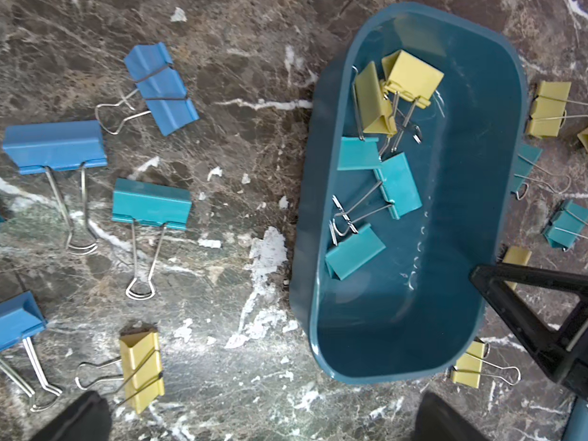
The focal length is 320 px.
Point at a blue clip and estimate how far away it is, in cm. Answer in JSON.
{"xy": [394, 175], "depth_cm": 27.7}
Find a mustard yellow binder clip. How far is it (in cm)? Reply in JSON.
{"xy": [547, 110], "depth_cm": 32.6}
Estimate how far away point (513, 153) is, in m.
0.25
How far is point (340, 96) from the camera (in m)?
0.20
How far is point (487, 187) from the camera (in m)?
0.26
